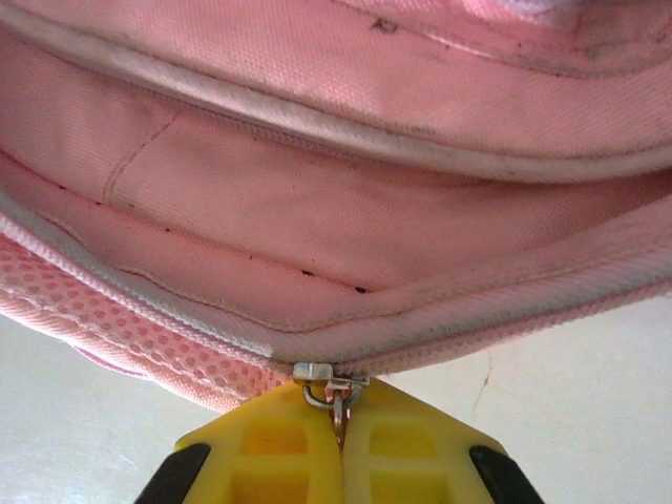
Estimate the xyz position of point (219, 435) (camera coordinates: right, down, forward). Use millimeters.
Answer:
(-19, 30, 67)

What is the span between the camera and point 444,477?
0.059 m

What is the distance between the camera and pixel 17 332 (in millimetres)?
173

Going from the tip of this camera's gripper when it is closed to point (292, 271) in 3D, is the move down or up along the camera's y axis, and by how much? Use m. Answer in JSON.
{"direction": "up", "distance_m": 0.028}

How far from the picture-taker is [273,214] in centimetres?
11.4

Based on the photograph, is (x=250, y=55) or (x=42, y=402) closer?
(x=250, y=55)

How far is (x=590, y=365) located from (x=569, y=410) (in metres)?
0.019

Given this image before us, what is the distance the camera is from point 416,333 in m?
0.086

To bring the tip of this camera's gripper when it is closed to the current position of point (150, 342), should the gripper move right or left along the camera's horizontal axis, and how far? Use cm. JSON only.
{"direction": "left", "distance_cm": 4.9}

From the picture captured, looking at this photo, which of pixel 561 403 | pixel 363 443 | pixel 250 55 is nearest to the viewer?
pixel 363 443

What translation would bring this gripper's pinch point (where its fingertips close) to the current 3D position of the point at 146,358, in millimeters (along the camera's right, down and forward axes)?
(-49, -6, 11)

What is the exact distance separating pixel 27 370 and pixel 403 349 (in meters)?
0.172

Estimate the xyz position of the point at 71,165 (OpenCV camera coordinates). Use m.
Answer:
(-0.075, -0.025, 0.118)

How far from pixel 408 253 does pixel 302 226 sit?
30 millimetres

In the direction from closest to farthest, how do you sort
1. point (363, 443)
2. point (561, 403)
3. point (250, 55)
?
point (363, 443) < point (250, 55) < point (561, 403)

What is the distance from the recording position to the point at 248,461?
0.060m

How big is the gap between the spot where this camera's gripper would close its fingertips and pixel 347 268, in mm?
34

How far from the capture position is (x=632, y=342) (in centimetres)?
15.2

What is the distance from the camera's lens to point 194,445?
64 mm

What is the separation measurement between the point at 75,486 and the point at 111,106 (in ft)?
0.538

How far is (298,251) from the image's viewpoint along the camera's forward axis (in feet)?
0.366

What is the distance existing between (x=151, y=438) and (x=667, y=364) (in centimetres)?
20.6

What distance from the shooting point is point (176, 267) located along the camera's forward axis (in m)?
0.107

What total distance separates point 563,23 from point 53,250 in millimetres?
141

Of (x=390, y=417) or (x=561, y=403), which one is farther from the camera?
(x=561, y=403)

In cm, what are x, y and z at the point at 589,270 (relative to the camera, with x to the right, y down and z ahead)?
(5.1, 0.4, 8.2)

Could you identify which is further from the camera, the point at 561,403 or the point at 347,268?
the point at 561,403
